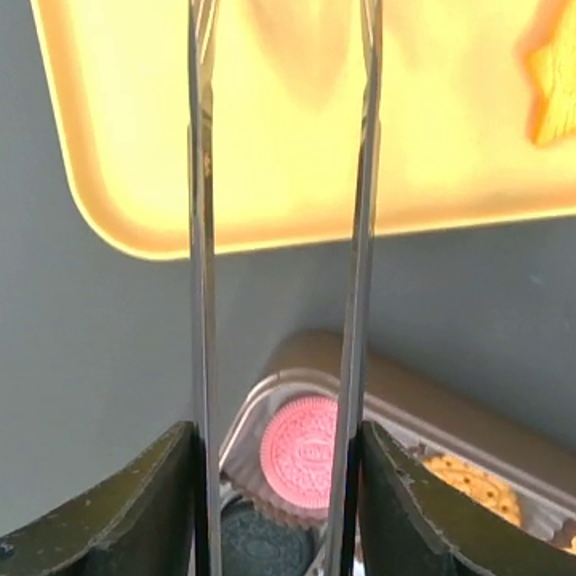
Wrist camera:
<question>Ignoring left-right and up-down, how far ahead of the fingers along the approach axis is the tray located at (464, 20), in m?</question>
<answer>0.15m</answer>
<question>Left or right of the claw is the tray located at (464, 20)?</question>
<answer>right</answer>
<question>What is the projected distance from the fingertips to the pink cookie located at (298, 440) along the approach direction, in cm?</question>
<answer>5cm</answer>
